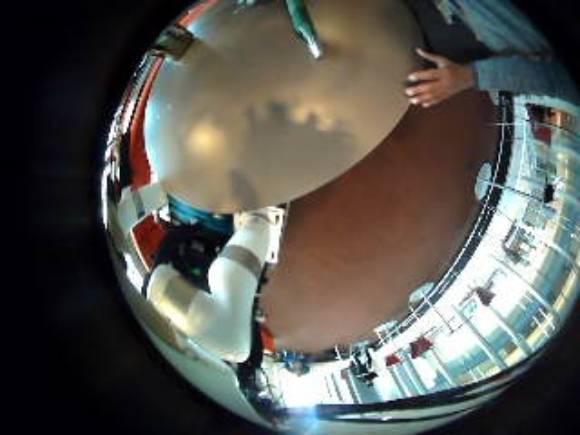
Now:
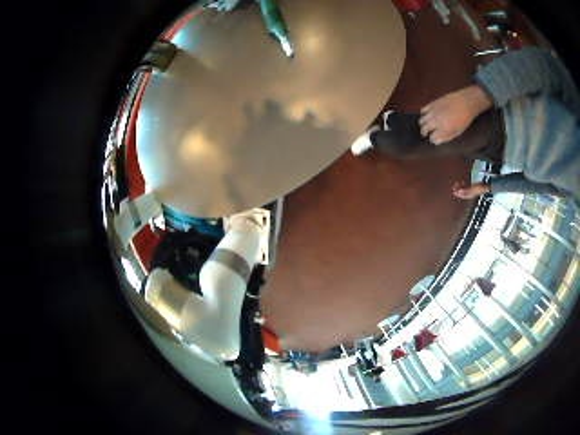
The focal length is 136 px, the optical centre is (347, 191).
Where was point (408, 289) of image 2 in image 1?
[407, 295]
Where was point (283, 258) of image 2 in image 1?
[285, 257]
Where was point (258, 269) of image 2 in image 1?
[264, 267]
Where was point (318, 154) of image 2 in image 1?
[339, 157]
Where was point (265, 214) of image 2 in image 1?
[278, 212]
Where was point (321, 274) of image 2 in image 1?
[322, 276]
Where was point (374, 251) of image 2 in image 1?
[376, 255]
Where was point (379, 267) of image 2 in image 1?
[380, 272]
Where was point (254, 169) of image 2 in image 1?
[275, 167]
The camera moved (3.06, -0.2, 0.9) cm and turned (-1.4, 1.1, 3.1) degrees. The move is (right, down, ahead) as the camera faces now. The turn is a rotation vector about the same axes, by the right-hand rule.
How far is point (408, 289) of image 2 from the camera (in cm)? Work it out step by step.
Same point in image 1: (407, 295)
Lens distortion: too large to triangulate
Depth ≈ 206.7 cm
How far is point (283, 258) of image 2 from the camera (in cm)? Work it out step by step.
Same point in image 1: (285, 257)
Lens distortion: too large to triangulate
Depth ≈ 120.3 cm
